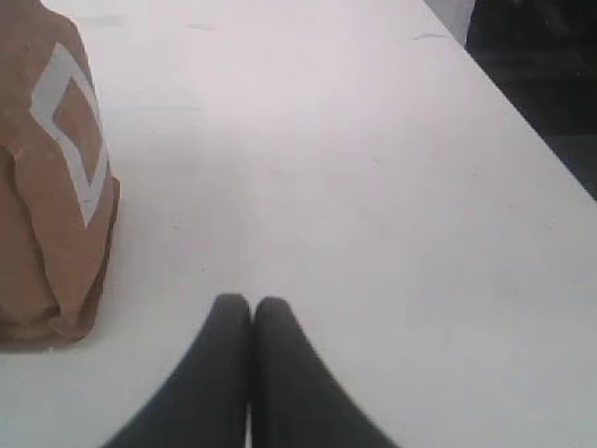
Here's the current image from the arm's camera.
Question: For this image, is the spot at (475, 195) less than 20 cm away from the camera? Yes or no?
Answer: no

Question: distance from camera to the spot at (385, 261), in cm? Roughly is fine.
Answer: around 36 cm

Question: The spot at (262, 44): less than 97 cm from camera? Yes or no?
Answer: yes

